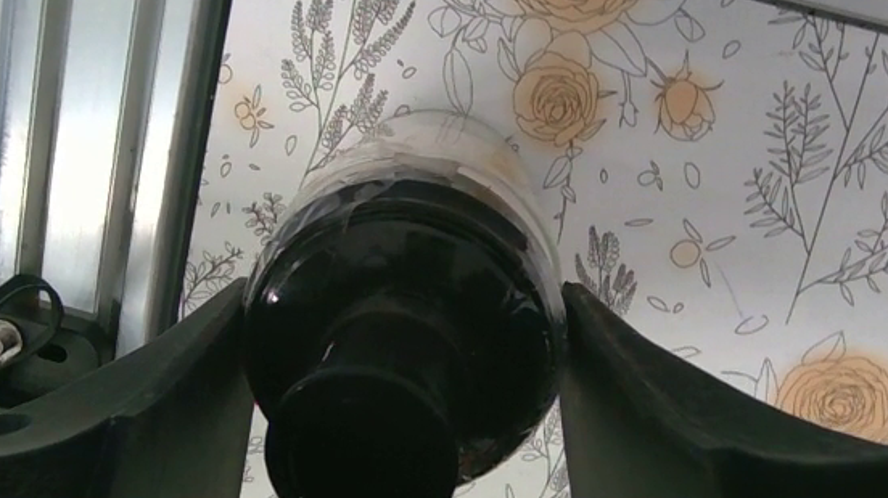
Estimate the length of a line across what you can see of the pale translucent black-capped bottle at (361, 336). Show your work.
Physical size ≈ 5.3 cm
Endpoints: (246, 361), (558, 296)
Size in the image = sqrt((558 - 246)^2 + (361 - 296)^2) = 319 px
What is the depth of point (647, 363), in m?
0.097
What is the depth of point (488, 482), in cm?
24.5
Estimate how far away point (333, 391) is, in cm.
8.5
